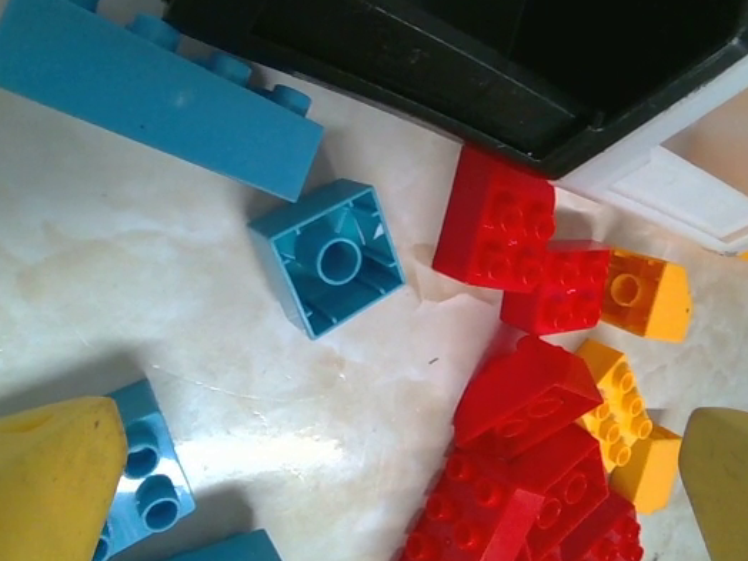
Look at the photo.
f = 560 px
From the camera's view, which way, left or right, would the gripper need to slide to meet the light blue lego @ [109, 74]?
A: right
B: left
B
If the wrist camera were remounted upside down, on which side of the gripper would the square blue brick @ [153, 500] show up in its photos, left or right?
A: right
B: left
A
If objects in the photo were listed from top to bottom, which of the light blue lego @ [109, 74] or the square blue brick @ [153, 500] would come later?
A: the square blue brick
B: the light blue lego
A
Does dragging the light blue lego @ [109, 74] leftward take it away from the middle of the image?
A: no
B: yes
B
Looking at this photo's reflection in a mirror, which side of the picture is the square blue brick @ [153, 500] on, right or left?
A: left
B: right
B
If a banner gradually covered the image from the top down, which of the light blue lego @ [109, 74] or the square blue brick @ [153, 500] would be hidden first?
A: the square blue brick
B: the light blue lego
B
